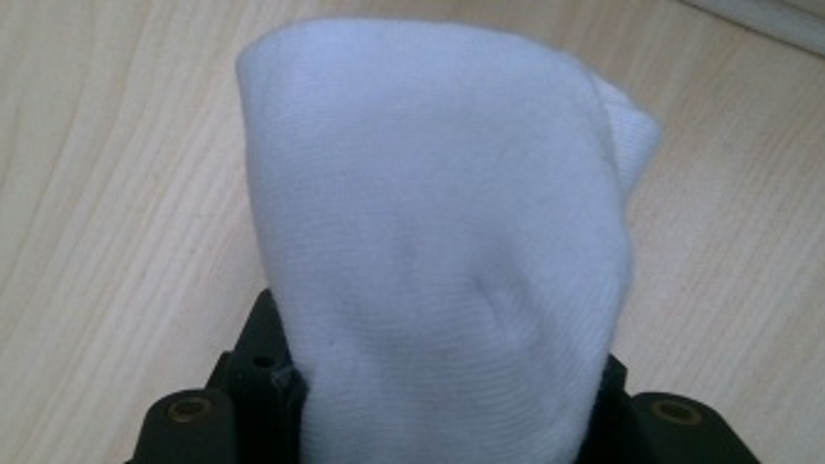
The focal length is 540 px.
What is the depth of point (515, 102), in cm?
7.7
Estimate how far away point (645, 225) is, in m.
0.148
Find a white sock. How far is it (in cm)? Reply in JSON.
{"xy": [438, 275], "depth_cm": 7.4}
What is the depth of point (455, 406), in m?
0.073
